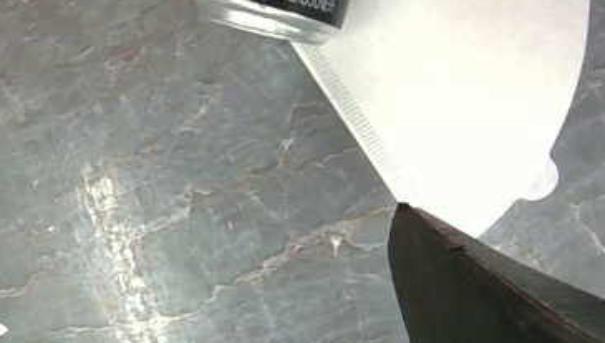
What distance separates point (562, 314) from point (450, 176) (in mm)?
203

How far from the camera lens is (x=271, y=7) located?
236 mm

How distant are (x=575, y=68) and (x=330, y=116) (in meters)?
0.094

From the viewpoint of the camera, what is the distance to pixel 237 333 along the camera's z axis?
1.014 feet

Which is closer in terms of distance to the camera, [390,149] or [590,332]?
[590,332]

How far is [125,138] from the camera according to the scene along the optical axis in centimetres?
30.1

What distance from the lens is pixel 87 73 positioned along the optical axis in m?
0.298

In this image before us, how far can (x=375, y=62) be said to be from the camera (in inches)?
11.48

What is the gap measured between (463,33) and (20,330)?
0.755 ft

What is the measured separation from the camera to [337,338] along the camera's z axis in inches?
12.10

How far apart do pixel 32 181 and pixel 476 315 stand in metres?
0.243

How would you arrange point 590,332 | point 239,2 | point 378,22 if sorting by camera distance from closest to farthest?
point 590,332 → point 239,2 → point 378,22

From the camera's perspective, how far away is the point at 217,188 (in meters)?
0.301

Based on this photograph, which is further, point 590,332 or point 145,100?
point 145,100

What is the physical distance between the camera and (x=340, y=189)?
29.9 cm

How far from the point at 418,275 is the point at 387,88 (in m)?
0.165

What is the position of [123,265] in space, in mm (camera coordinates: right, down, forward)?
(-79, 42, 308)

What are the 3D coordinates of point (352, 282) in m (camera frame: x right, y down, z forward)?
(0.019, 0.046, 0.304)

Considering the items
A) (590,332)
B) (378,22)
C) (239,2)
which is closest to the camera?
(590,332)

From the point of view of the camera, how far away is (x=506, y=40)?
0.289 meters

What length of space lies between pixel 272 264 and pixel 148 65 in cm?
9.9

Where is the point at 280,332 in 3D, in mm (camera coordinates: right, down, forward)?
(-10, 68, 308)
